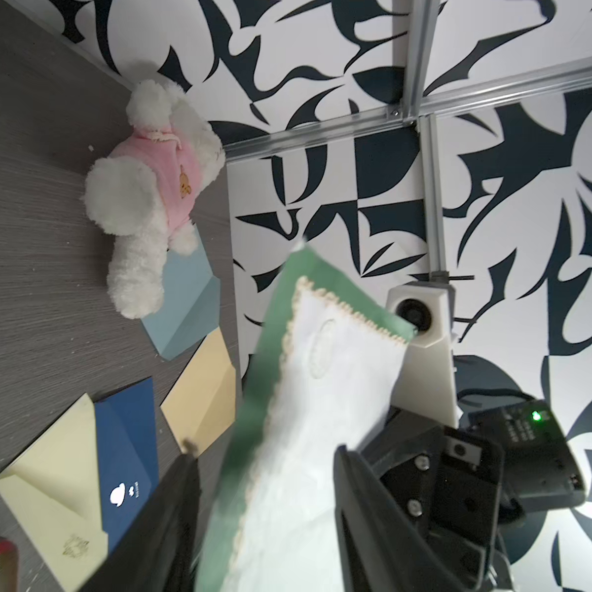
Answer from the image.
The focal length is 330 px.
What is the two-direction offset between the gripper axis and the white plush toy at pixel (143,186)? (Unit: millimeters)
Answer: left by 112 / up by 25
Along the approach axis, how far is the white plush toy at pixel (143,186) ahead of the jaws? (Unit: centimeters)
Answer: 25.4
